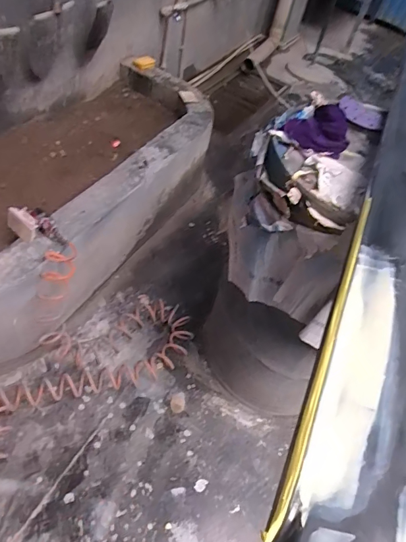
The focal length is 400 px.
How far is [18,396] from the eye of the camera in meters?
1.299

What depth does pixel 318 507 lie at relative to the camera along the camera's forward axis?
372 millimetres

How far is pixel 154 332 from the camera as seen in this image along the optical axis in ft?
5.035

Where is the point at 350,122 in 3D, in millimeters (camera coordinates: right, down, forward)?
(383, -383, 1031)

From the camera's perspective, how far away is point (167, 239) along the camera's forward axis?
1892mm

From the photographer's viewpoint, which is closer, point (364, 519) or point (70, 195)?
point (364, 519)

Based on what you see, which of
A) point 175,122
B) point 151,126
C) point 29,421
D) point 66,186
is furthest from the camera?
point 151,126

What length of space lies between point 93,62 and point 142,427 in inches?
62.88

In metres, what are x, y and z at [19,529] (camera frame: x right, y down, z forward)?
(-0.498, 0.702, 1.083)

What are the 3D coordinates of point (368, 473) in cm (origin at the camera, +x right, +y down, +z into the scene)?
(16.2, 19.9, 39.2)

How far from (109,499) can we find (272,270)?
2.725ft

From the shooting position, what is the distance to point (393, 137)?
0.925m

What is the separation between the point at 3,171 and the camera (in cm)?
146.0

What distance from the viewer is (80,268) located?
1407mm

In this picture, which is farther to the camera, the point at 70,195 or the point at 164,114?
the point at 164,114

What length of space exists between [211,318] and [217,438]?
0.422 meters

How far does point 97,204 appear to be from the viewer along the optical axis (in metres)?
1.373

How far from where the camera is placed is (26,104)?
1688 millimetres

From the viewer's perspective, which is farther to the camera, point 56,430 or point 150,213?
point 150,213

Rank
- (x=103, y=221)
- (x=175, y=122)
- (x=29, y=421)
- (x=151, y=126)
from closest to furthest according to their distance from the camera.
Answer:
(x=29, y=421) < (x=103, y=221) < (x=175, y=122) < (x=151, y=126)

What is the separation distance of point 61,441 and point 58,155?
1.116 m

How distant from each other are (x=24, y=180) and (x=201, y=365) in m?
0.939

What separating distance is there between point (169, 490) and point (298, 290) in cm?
75.4
